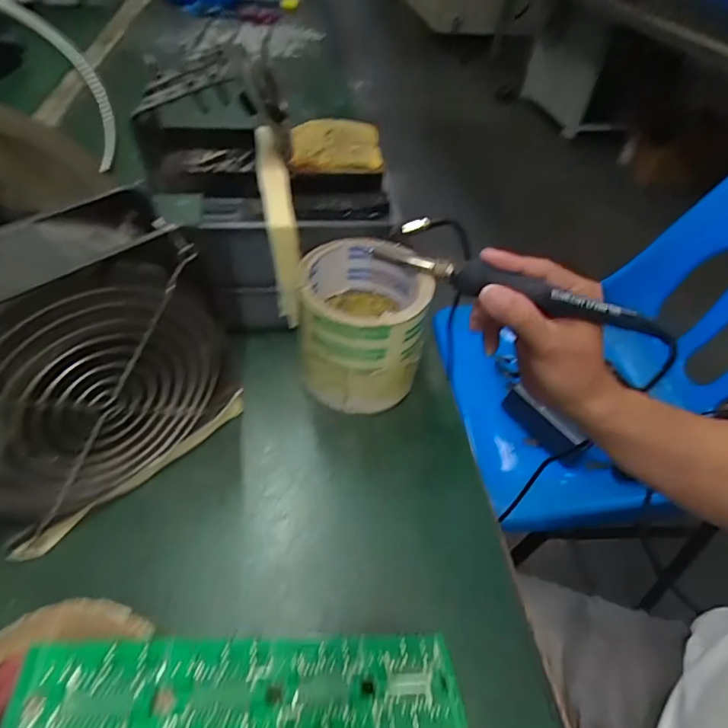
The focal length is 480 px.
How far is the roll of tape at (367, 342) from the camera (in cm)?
33.6
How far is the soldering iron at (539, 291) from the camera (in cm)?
30.6
